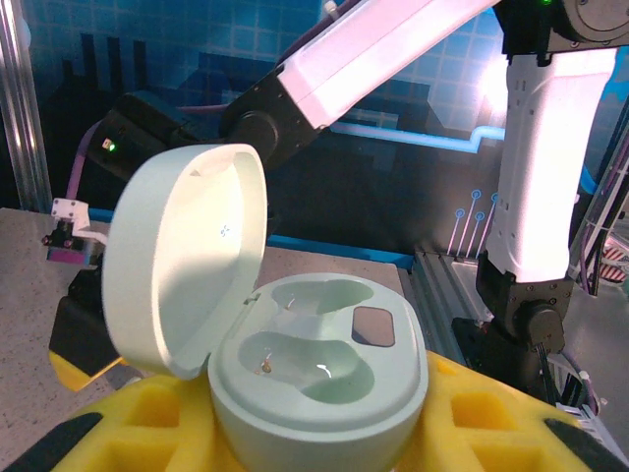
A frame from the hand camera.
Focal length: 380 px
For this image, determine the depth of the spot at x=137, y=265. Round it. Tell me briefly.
6 cm or so.

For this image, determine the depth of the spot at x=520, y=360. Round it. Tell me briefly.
39 cm or so.

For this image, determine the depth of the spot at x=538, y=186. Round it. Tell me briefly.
32 cm or so.

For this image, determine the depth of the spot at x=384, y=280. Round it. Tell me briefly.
61 cm or so.

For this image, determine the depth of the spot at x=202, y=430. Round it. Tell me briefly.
6 cm or so.

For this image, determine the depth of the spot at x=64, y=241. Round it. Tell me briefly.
30 cm or so.

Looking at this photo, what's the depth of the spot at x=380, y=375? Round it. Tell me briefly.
Maybe 7 cm.

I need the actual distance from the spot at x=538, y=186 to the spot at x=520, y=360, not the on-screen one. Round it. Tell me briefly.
Approximately 18 cm.

